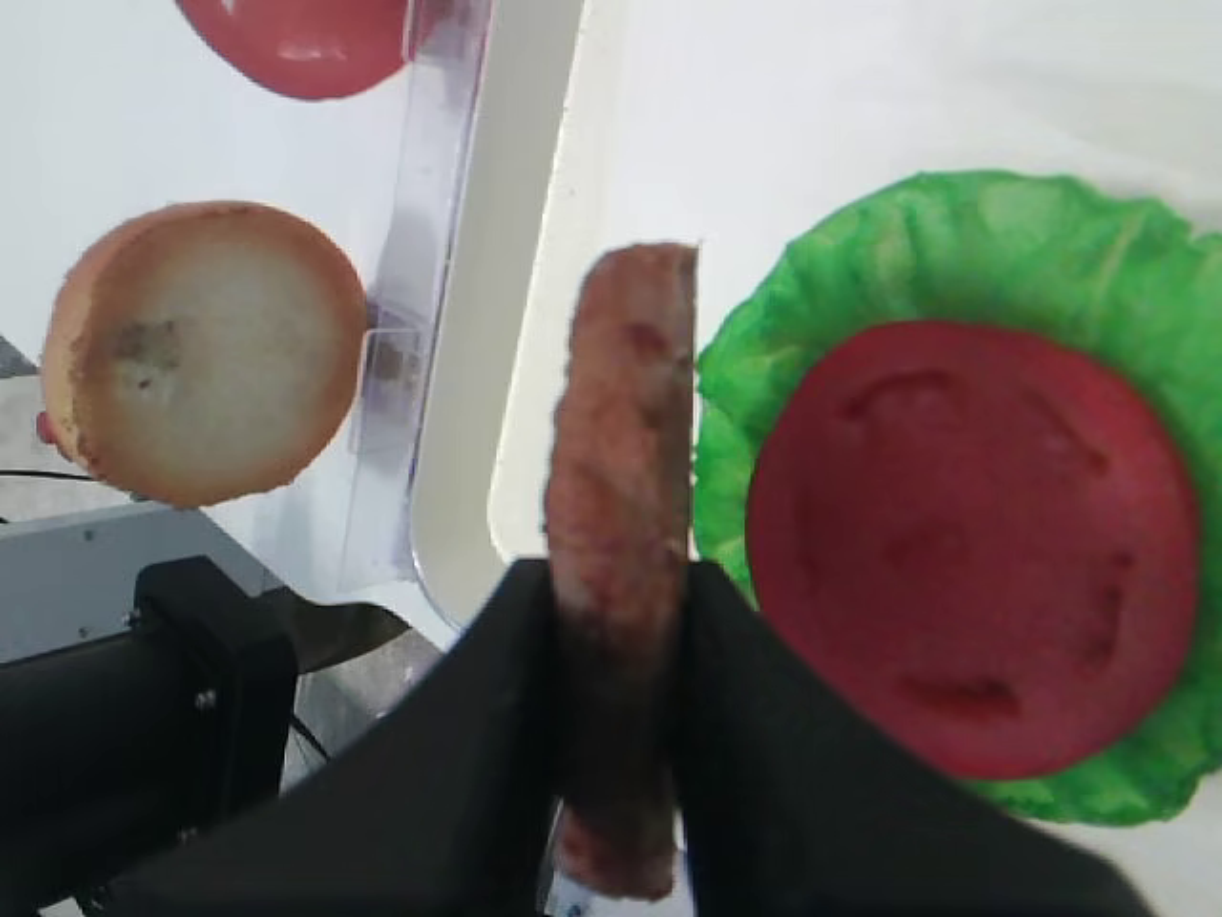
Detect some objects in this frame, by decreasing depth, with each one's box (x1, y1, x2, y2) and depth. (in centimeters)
1. clear plastic container: [338, 0, 493, 590], 30.5 cm
2. toy burger bun: [40, 203, 367, 506], 27.1 cm
3. red round object: [178, 0, 409, 99], 24.4 cm
4. cream plastic tray: [412, 0, 1222, 917], 22.2 cm
5. toy burger bun: [693, 172, 1222, 825], 16.5 cm
6. red round object: [747, 321, 1199, 779], 16.4 cm
7. green lettuce leaf: [695, 172, 1222, 825], 15.1 cm

